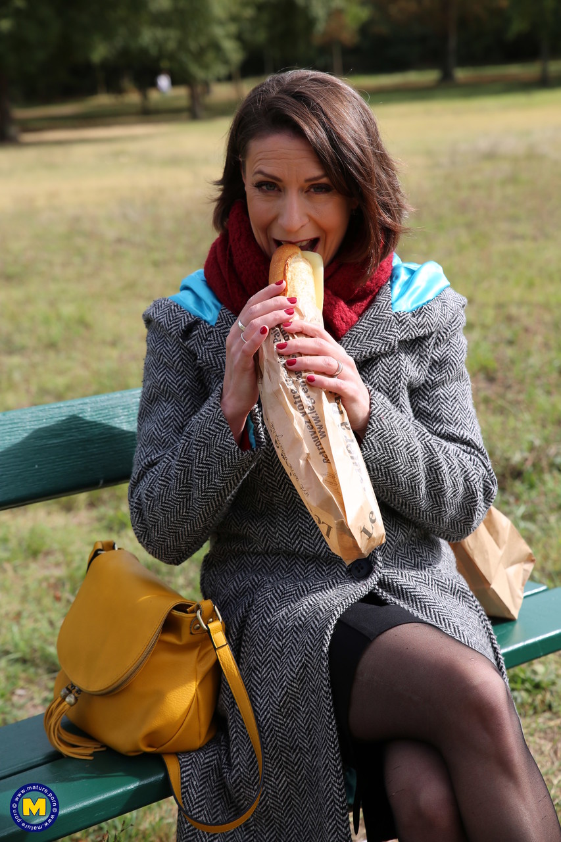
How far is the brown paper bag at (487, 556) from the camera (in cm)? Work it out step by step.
Edges: (464, 539), (517, 618)
Actual span ≈ 26.0 cm
Span in the image = √((517 − 464)² + (618 − 539)²) = 95 px
Focal length ≈ 910 px
Depth = focal length × actual span / span in the image = 910 × 26.0 / 95 = 249.1 cm
